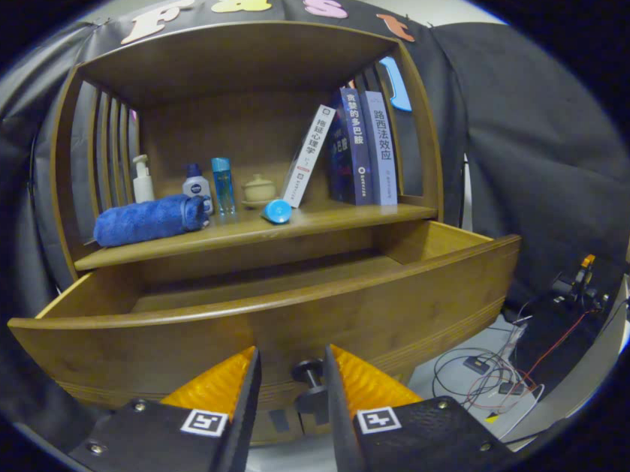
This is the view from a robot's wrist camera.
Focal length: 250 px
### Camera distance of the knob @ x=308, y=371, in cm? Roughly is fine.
Close to 14 cm.

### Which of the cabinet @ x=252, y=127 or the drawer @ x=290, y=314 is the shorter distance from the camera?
The drawer is nearer the lens.

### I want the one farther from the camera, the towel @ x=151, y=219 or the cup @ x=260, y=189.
The cup is the farther one.

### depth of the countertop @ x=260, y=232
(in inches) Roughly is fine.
Looks like 11 in.

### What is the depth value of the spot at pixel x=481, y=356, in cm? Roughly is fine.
Its depth is about 72 cm.

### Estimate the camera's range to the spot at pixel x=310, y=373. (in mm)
It's 141 mm away.

